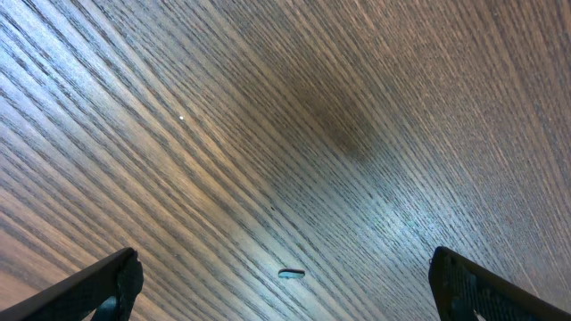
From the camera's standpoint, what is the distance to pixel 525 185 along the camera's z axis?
0.415 feet

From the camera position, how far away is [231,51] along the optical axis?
3.81 inches

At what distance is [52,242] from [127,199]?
1.71 inches

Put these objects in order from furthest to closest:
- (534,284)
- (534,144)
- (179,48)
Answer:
(534,284)
(534,144)
(179,48)

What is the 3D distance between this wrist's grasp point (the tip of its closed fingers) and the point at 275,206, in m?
0.033

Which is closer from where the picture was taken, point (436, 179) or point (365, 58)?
point (365, 58)

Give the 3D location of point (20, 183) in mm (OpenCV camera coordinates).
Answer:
(-106, 9, 114)

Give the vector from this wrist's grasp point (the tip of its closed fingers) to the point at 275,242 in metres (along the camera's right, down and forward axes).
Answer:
(-0.004, 0.003, 0.038)

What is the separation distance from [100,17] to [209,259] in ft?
0.344

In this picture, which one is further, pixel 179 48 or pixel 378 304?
pixel 378 304

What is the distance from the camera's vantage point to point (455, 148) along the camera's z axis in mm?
117

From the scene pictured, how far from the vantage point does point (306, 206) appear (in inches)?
4.93

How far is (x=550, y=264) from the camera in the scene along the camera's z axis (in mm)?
149

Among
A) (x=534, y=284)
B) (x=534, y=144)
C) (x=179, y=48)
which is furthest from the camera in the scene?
(x=534, y=284)

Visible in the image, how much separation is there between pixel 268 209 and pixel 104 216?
70 mm

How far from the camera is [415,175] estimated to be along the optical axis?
121 mm

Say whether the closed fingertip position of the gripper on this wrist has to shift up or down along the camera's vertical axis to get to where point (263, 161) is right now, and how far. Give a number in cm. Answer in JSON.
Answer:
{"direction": "up", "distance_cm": 3.3}

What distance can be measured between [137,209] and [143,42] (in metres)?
0.068

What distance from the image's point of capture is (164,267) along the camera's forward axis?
13.6 centimetres

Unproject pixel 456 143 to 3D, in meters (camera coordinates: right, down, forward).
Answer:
(0.068, -0.007, 0.116)

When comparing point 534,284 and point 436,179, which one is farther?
point 534,284

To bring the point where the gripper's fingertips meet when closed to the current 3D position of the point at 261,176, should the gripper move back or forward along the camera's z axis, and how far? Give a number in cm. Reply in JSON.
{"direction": "forward", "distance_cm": 2.3}

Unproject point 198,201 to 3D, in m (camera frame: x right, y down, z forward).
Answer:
(-0.037, 0.017, 0.122)

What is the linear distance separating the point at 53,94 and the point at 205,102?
52 millimetres

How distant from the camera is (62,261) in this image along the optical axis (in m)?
0.132

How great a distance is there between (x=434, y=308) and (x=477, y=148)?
0.319 ft

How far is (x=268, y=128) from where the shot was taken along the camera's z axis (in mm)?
109
